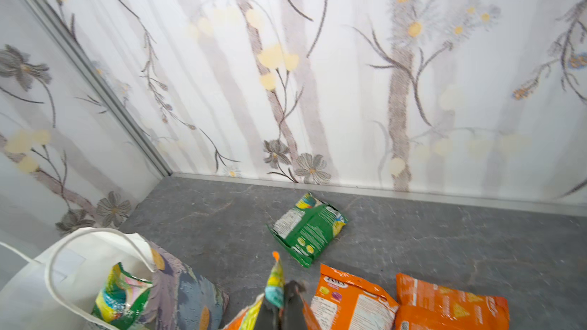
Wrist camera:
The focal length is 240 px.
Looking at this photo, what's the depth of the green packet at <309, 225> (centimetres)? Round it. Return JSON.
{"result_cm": 51}
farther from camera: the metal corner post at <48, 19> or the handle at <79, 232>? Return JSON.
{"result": "metal corner post"}
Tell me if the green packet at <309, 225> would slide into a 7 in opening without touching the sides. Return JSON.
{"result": true}
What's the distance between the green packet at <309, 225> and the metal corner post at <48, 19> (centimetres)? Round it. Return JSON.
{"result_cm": 81}
